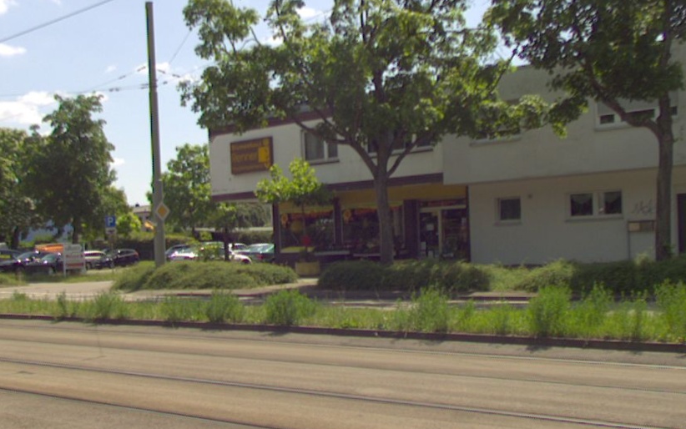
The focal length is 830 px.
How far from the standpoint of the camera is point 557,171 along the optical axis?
2895cm

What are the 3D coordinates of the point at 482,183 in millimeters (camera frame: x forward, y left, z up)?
(32532, -5241, 1129)

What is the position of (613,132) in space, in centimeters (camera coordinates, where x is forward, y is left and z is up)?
(2791, -857, 253)

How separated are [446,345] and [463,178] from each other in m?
20.3

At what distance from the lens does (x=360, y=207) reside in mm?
35986

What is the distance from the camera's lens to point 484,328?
37.9 feet

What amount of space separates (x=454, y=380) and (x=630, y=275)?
42.8ft

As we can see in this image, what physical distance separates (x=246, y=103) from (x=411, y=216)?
10.5 m

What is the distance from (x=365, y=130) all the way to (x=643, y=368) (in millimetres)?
15867

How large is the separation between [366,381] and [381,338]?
3.73m

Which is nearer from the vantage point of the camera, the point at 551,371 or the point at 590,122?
the point at 551,371

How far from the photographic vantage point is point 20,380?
9124 mm

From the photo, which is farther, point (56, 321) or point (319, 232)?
point (319, 232)

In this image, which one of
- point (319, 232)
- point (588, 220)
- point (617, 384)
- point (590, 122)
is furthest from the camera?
point (319, 232)

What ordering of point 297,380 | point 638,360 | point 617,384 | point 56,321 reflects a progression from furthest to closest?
point 56,321
point 638,360
point 297,380
point 617,384

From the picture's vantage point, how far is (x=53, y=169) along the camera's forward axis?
145 feet

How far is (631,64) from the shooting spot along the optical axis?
19.8 m

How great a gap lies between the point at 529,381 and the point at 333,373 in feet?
6.62

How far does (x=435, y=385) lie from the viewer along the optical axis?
26.5 ft

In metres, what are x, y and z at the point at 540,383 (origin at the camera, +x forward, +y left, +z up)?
(7.97, -1.83, -1.54)

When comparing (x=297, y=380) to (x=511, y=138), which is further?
(x=511, y=138)

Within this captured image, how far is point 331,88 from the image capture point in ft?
81.2

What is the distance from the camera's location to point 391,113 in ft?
78.1
